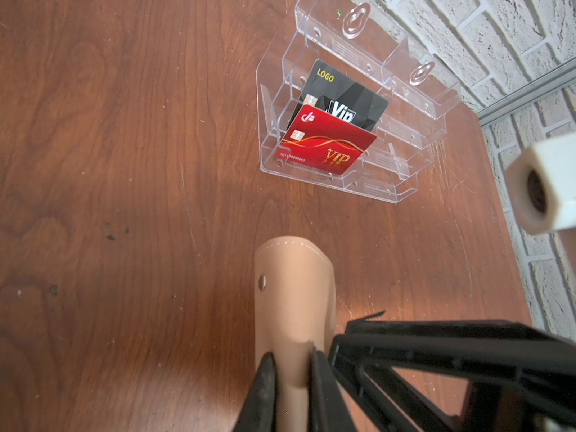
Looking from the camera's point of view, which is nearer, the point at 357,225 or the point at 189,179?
the point at 189,179

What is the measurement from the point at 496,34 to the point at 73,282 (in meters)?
0.718

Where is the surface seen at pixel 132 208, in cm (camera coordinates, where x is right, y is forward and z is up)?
(-9.6, 15.3, 0.4)

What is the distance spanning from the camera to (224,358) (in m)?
0.158

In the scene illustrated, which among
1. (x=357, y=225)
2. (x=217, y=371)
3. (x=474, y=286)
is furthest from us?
(x=474, y=286)

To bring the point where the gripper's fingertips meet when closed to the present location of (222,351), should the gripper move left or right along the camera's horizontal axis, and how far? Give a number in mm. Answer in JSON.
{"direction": "left", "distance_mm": 46}

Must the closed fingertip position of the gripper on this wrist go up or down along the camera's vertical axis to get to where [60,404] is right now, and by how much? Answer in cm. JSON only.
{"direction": "down", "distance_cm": 3.2}

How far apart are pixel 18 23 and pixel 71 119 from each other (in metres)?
0.059

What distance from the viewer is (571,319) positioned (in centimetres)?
47.9

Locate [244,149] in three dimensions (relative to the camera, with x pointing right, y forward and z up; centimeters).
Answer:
(-3.7, 20.9, 5.3)

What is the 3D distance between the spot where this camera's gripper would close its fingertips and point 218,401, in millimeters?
92

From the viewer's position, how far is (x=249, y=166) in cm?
20.8

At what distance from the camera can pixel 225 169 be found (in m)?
0.195

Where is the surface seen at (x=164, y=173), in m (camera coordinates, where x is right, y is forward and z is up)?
(-0.084, 0.169, 0.027)

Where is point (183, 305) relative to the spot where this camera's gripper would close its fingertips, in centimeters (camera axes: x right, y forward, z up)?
(-6.9, 6.0, 0.0)

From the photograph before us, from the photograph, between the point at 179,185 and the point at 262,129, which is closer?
the point at 179,185

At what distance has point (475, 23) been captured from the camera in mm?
453

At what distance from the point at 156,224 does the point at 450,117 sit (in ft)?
1.976

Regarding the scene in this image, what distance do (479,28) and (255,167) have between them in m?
0.551

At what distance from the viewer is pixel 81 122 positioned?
152 mm

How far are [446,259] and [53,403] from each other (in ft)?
1.412

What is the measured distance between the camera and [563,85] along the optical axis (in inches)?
21.26

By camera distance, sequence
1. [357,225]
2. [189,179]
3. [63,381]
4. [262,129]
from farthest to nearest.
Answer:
[357,225] > [262,129] > [189,179] > [63,381]

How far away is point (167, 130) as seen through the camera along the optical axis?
0.178 meters

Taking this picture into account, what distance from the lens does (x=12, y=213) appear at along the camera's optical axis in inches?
4.98

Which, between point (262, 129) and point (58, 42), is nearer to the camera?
point (58, 42)

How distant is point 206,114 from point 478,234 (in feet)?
1.676
